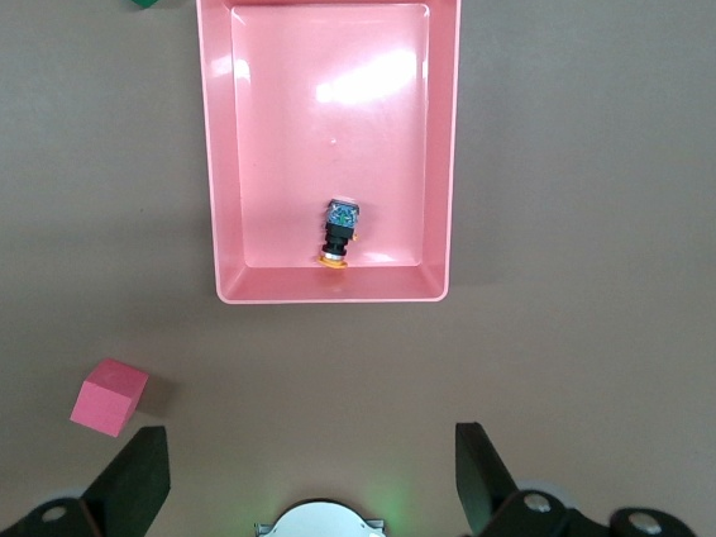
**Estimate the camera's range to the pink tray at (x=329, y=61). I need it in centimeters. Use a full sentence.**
The distance between the lens and the pink tray at (x=329, y=61) is 54.6 centimeters.

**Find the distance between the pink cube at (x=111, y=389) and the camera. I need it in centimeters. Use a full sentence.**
The pink cube at (x=111, y=389) is at a depth of 59.5 centimeters.

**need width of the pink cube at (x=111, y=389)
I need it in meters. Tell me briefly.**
The pink cube at (x=111, y=389) is approximately 0.067 meters in width.

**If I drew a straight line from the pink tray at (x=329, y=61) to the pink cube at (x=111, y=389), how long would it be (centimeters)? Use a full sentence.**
The 3D distance between the pink tray at (x=329, y=61) and the pink cube at (x=111, y=389) comes to 46.8 centimeters.

